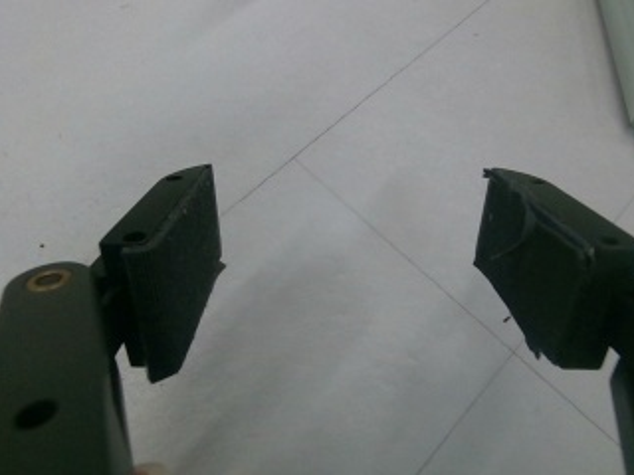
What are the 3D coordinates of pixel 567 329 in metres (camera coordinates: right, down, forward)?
(0.047, 0.017, 0.079)

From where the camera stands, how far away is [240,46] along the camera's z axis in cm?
16.9

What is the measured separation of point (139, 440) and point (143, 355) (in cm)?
4.4

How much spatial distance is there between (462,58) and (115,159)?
0.135 m

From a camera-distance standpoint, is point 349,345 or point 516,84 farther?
point 516,84

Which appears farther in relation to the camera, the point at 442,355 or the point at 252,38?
the point at 252,38

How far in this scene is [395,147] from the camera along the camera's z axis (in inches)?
6.01

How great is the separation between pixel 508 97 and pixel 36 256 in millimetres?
171

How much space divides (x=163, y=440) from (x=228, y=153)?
9.1 centimetres

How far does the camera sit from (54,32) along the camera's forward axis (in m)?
0.170

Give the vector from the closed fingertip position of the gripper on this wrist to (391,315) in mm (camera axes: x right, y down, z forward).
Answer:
(17, 28, 21)

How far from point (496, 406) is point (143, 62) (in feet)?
0.558

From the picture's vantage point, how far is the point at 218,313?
12.7 centimetres

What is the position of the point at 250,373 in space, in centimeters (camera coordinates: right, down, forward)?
(-1.9, 3.8, 12.1)

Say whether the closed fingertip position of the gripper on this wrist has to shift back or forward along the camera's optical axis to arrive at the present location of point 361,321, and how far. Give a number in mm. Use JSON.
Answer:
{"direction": "forward", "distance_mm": 20}

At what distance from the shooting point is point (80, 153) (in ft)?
0.486

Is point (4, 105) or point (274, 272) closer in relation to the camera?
point (274, 272)

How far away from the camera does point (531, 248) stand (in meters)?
0.088

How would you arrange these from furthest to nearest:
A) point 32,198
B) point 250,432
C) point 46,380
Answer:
1. point 32,198
2. point 250,432
3. point 46,380

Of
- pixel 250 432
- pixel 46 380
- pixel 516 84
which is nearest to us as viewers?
pixel 46 380

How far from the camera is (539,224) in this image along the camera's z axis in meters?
0.085

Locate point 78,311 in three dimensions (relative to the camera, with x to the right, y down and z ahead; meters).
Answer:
(-0.038, 0.012, 0.068)

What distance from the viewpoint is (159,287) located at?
0.078 meters

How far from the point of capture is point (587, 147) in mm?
153

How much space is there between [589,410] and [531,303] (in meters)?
0.056

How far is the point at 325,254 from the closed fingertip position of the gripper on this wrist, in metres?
0.030

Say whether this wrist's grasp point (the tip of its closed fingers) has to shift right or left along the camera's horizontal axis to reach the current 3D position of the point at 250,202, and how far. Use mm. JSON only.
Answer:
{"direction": "left", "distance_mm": 28}
